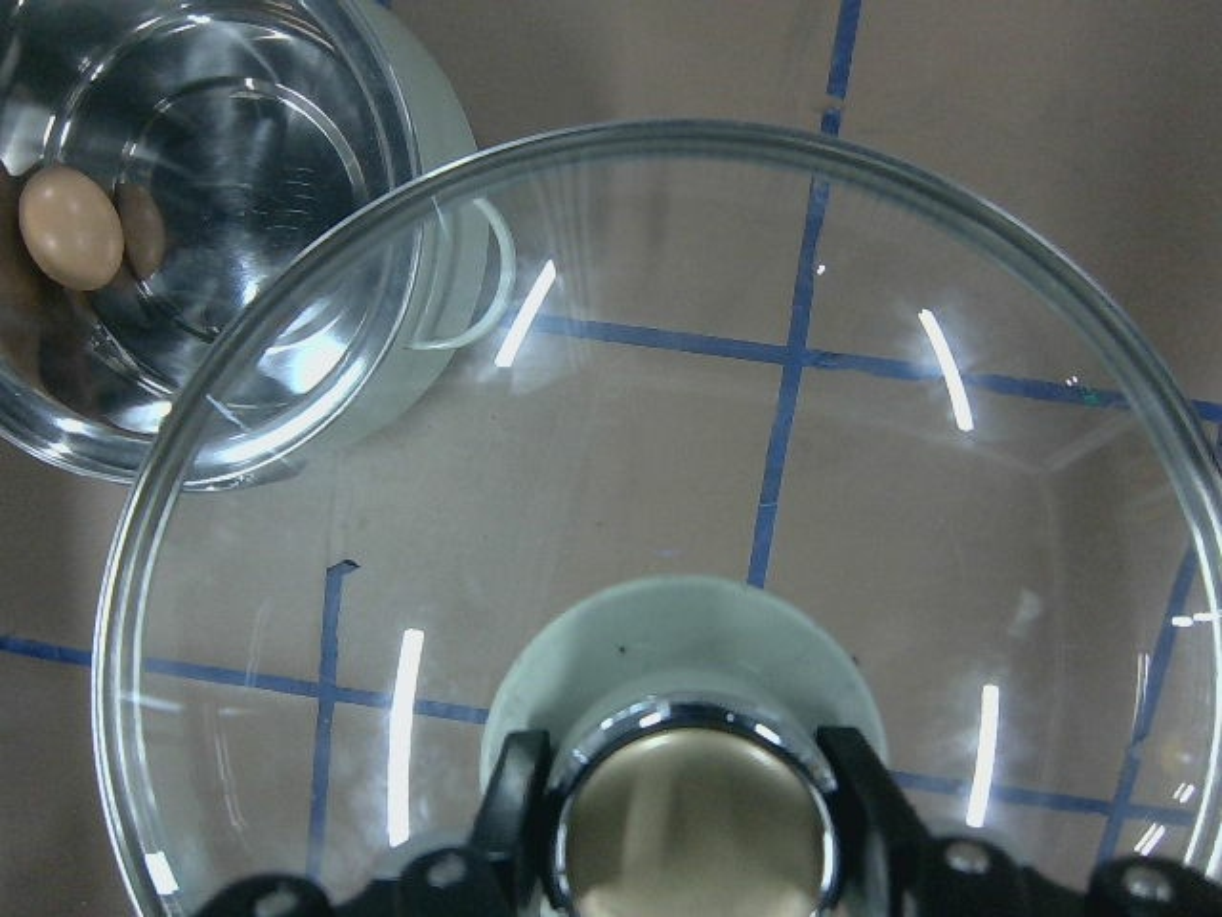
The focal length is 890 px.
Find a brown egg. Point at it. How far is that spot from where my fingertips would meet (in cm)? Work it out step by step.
Where the fingertips would meet: pixel (680, 778), depth ≈ 16.0 cm
Brown egg: pixel (69, 220), depth ≈ 41.8 cm
Forward = object depth − fingertip depth = 41.8 − 16.0 = 25.8 cm
Right of the fingertips ≈ -26.9 cm
Down from the fingertips ≈ -17.0 cm
Total distance = √(forward² + right² + down²) = √(25.8² + (-26.9)² + (-17.0)²) = 41.0 cm
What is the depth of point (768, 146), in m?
0.189
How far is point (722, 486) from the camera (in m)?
0.498
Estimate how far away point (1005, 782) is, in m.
0.511
